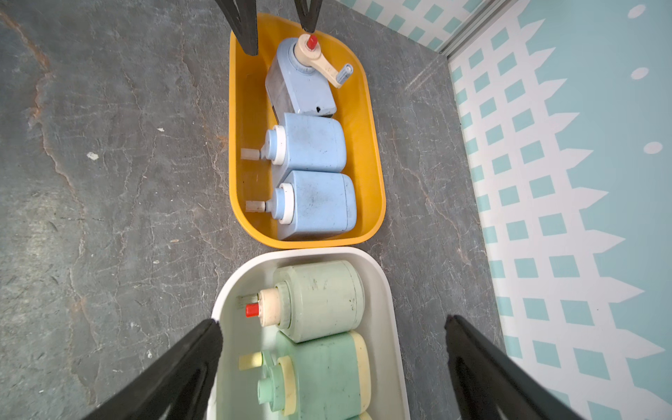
true distance the surface at (247, 49) to the surface at (583, 14) (millimeters) ... 509
true distance the surface at (134, 250) to the surface at (457, 145) (millimeters) ... 520
true distance the surface at (149, 277) to the surface at (207, 378) (millimeters) ... 169
the surface at (149, 277) camera range (millimeters) ... 211
